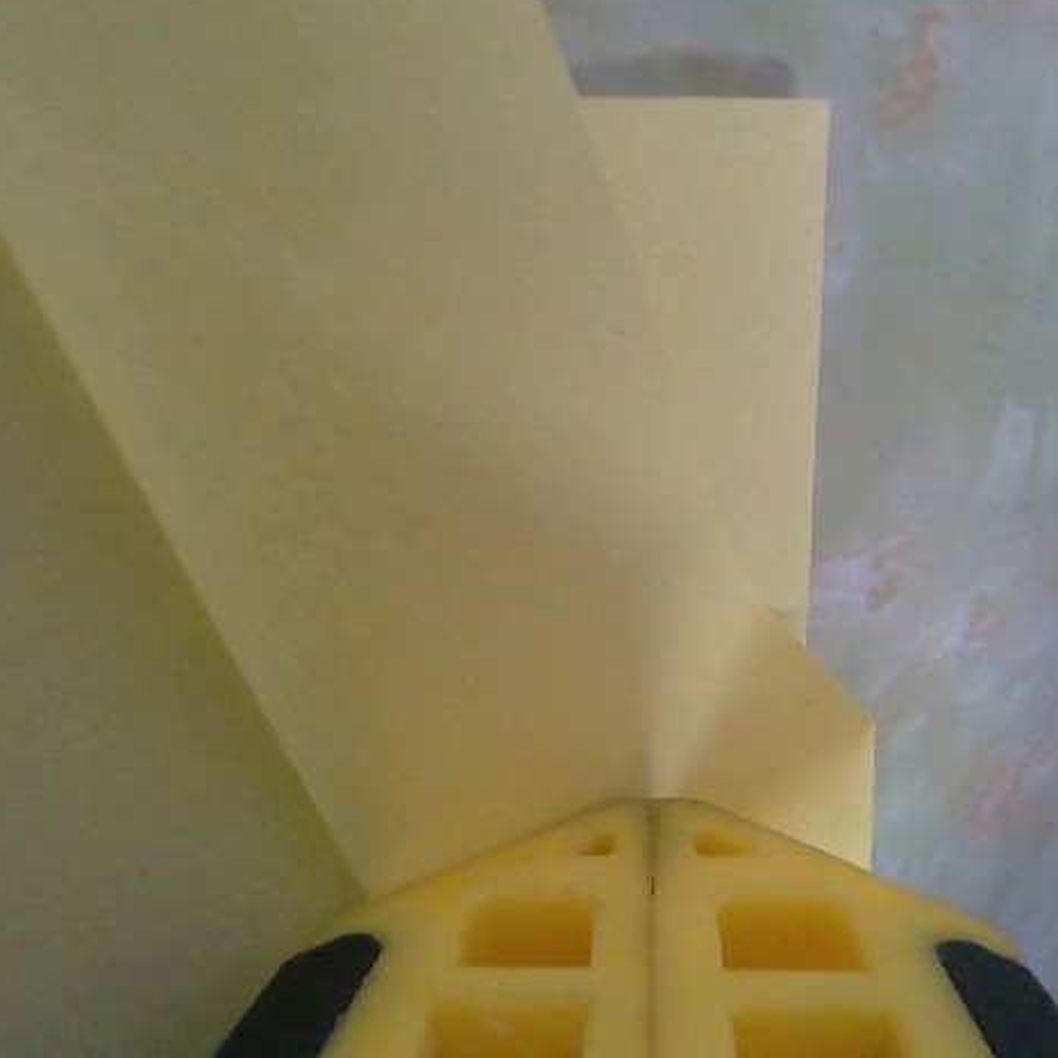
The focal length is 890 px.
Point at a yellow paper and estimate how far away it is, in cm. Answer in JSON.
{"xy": [303, 205], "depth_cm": 5.6}
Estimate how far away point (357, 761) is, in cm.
6.8
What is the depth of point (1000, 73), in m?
0.10
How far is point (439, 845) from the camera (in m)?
0.07
